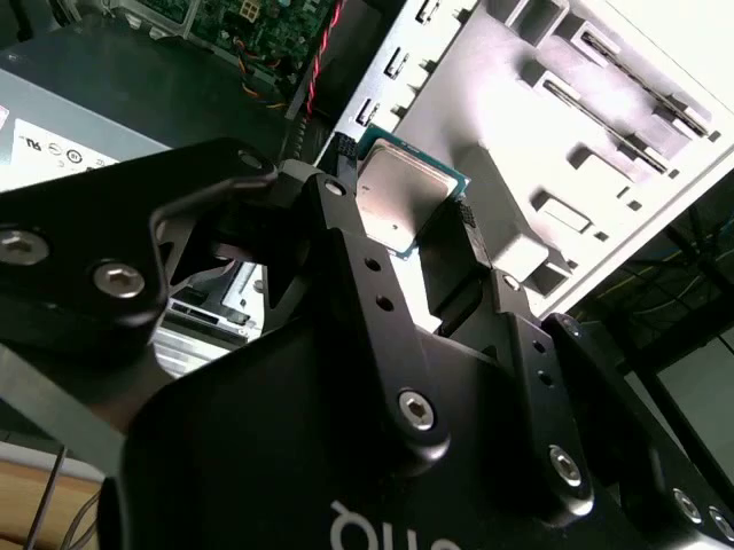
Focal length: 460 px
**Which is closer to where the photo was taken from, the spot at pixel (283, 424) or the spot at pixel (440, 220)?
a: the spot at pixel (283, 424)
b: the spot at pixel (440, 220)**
a

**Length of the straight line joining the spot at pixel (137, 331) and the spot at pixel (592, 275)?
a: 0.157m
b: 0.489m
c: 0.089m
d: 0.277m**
b

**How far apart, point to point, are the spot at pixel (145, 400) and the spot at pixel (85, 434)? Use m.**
0.009m

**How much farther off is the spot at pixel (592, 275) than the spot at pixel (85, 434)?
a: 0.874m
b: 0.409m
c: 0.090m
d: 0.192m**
b

